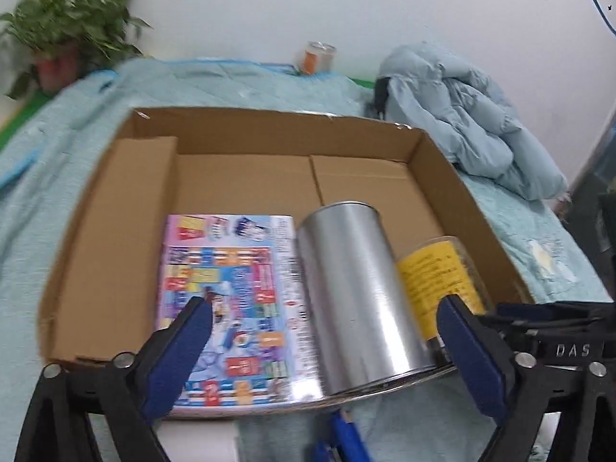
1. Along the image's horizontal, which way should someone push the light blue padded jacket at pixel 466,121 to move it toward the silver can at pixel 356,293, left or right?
Left.
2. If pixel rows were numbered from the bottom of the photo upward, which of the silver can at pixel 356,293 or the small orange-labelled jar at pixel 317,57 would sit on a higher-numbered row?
The small orange-labelled jar.
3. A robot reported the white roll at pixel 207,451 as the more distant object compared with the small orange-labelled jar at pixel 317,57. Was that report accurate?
No.
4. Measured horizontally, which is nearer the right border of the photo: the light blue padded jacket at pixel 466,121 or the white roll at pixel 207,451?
The light blue padded jacket.
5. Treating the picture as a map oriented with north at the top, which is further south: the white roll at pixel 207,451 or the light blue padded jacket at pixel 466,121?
The white roll.
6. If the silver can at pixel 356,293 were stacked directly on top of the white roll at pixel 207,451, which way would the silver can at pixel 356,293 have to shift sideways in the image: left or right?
Left.
